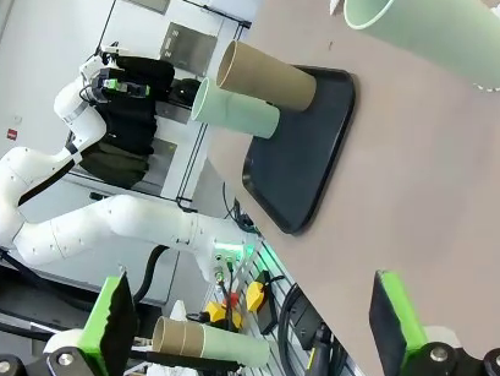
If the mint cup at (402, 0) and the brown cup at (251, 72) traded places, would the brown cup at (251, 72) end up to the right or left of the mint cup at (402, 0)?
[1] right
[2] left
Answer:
[1]
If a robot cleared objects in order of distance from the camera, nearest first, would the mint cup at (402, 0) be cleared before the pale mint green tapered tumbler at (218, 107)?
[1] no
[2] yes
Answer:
[2]
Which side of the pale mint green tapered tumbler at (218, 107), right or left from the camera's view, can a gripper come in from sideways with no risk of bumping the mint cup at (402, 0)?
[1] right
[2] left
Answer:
[2]
